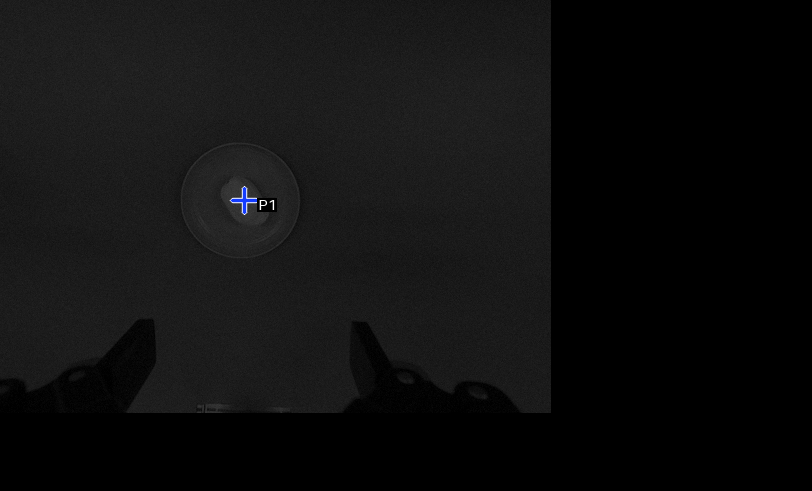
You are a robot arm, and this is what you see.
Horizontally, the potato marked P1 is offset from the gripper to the left.
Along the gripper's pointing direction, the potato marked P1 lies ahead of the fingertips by 37.0 cm.
